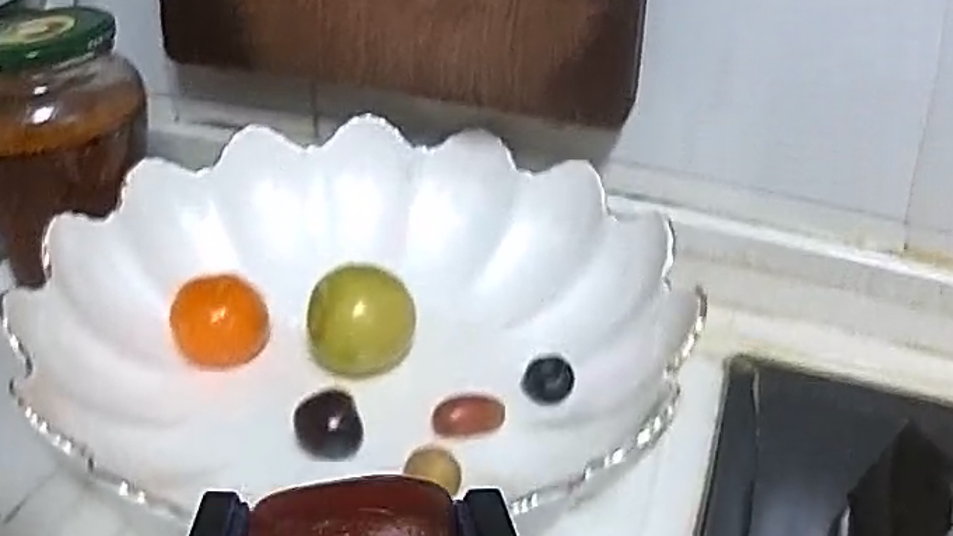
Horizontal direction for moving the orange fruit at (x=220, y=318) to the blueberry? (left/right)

right

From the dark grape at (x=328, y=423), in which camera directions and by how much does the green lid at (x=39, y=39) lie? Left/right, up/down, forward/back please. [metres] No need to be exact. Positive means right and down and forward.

(-0.14, -0.17, +0.06)

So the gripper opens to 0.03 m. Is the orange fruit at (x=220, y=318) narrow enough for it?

No.

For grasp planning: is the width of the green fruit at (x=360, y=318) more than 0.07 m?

No.

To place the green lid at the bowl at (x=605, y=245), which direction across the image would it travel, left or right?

right

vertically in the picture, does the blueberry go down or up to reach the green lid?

up

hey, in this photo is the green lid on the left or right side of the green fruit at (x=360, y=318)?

left

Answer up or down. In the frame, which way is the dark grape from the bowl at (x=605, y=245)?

down

